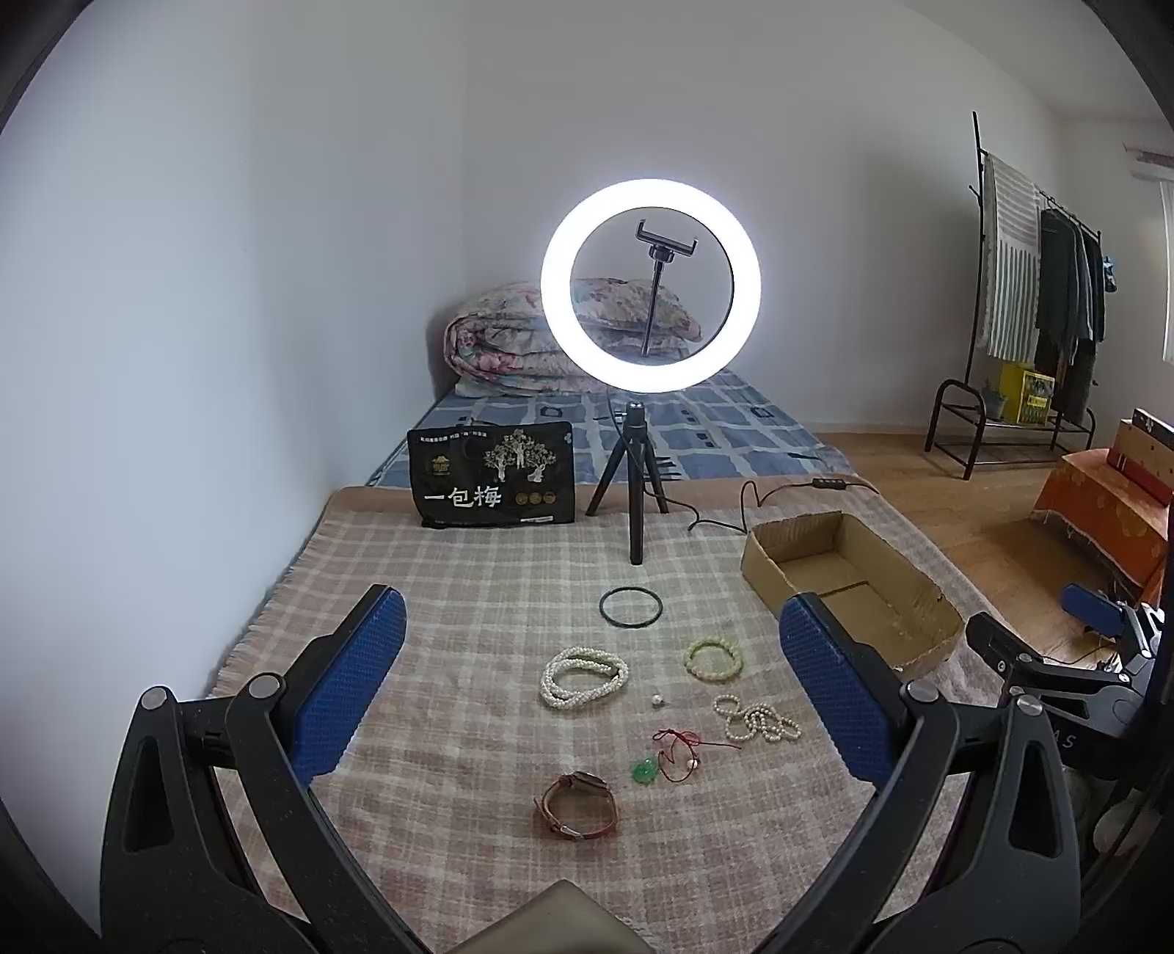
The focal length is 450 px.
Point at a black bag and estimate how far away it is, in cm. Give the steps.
Pixel: (475, 475)
Edge pixels: (410, 477), (574, 471)
Apparent span = sqrt((574 - 410)**2 + (477 - 471)**2) = 164 px
Physical span ~ 23.5 cm
Depth = focal length * physical span / apparent span = 450 * 23.5 / 164 = 64.5 cm
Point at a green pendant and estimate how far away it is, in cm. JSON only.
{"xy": [646, 770], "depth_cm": 30.2}
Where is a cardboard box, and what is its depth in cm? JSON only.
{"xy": [890, 607], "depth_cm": 44.6}
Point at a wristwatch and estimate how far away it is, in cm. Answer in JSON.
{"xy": [585, 783], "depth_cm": 28.1}
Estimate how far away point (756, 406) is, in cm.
124.7
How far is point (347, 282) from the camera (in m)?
0.696
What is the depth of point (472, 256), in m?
1.579
